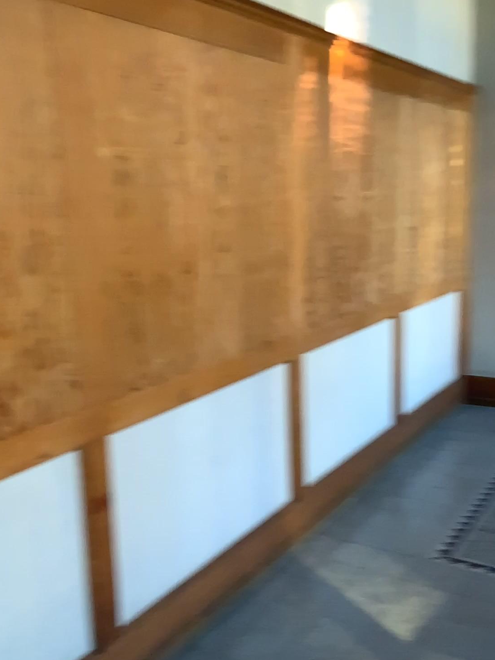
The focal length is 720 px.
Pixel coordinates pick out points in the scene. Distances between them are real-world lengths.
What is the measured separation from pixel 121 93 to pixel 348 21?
1741 mm

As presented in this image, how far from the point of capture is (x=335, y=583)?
2.93m

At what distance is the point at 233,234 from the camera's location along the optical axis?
8.91 feet

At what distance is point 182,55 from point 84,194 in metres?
0.67

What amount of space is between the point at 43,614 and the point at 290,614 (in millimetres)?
1044

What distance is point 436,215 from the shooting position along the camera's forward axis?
4.73 metres

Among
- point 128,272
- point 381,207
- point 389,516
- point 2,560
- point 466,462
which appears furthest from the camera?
point 466,462

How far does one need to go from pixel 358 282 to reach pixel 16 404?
2.26 metres

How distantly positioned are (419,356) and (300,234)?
1.87m

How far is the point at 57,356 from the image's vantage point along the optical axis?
199 cm

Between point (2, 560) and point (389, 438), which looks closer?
point (2, 560)

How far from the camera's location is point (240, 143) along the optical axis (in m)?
2.70

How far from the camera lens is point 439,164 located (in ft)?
15.5

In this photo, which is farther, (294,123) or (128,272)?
(294,123)

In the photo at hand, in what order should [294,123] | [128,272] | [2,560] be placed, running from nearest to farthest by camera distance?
[2,560]
[128,272]
[294,123]

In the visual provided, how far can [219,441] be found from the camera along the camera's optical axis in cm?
280

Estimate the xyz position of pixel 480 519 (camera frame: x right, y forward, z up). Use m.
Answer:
(1.12, 3.48, -0.91)

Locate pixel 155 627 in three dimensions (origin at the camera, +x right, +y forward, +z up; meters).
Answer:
(-0.32, 2.47, -1.03)

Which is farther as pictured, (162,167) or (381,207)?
(381,207)

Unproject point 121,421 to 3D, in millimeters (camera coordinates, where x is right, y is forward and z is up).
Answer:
(-396, 2261, -288)

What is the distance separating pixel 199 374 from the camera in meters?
2.61

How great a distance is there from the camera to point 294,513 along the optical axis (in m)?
3.31

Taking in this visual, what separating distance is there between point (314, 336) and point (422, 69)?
1979 mm
